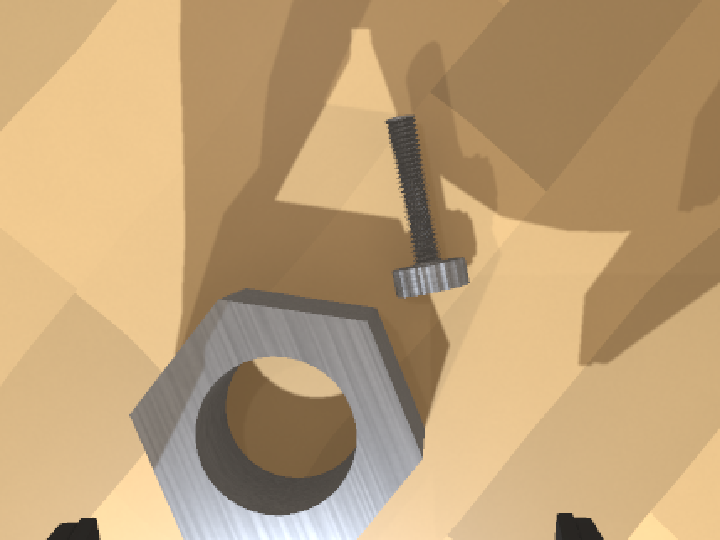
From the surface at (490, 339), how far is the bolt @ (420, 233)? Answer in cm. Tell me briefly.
Somewhere around 2cm.

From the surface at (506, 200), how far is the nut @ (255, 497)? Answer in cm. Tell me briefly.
Somewhere around 6cm.

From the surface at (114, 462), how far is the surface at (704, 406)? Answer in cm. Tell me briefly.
Somewhere around 10cm.

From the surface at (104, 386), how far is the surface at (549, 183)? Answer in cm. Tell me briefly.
Somewhere around 8cm.

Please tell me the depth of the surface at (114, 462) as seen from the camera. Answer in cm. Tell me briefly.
Looks like 17cm.

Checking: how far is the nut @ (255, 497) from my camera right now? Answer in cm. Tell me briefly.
About 15cm.

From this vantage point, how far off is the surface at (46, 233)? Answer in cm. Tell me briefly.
16cm from the camera.

